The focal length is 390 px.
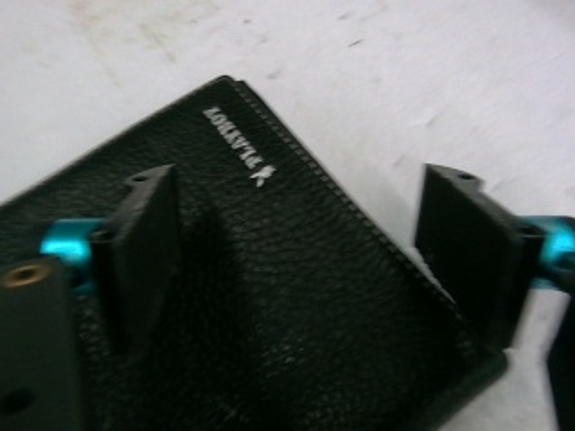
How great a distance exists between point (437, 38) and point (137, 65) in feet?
0.369

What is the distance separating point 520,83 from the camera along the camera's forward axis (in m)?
0.131

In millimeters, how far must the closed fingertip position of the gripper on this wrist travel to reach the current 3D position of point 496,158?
64

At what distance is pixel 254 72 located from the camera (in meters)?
0.143

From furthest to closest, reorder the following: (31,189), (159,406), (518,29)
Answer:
(518,29) > (31,189) > (159,406)

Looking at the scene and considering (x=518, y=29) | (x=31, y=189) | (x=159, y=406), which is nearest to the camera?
(x=159, y=406)

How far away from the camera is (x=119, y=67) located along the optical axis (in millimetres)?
150

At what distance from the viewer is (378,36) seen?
0.476ft

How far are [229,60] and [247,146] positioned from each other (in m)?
0.048

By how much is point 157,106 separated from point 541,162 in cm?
12.6

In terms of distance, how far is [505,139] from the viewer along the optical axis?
12.2 cm

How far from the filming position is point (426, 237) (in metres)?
0.095

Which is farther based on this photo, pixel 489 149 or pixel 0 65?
pixel 0 65

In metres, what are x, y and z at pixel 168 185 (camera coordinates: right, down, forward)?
(-0.028, -0.007, 0.091)

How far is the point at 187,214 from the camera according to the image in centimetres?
10.7

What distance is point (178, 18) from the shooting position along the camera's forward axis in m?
0.159

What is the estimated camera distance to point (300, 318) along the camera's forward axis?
0.093 meters

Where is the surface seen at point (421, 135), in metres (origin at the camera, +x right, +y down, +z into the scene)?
(0.042, -0.025, 0.125)

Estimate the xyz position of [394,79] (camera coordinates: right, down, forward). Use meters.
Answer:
(0.036, -0.047, 0.136)

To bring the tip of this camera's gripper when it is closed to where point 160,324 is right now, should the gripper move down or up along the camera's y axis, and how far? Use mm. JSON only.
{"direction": "down", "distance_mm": 20}

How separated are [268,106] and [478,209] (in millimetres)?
78

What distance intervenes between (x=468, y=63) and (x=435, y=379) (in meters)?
0.105

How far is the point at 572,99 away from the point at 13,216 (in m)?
0.174

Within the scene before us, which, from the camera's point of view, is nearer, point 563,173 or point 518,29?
point 563,173

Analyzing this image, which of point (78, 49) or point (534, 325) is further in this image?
point (78, 49)

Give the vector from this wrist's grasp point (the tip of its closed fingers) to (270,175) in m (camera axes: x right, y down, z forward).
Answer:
(-0.008, -0.019, 0.005)

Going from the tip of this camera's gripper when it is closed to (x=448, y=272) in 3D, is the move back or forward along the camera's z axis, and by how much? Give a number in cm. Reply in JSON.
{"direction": "back", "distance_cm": 2.6}
